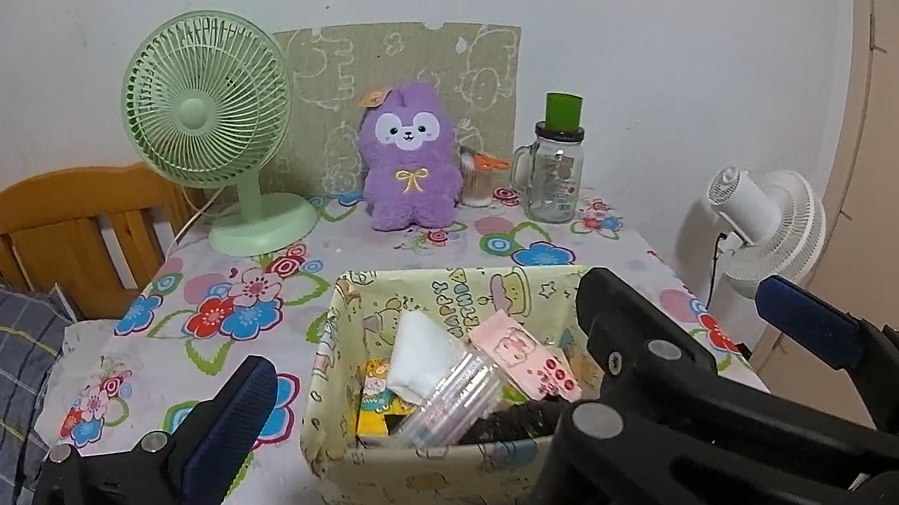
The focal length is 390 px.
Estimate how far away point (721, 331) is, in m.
0.35
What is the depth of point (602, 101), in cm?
61.7
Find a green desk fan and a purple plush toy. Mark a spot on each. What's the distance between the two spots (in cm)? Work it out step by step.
Green desk fan: pixel (205, 90), depth ≈ 33.3 cm
Purple plush toy: pixel (406, 141), depth ≈ 52.0 cm
Difference across the image ≈ 20.2 cm
Depth difference = 52.0 - 33.3 = 18.7 cm
Distance = √(difference across the image² + depth difference²) = √(20.2² + 18.7²) = 27.5 cm
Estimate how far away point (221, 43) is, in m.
0.32
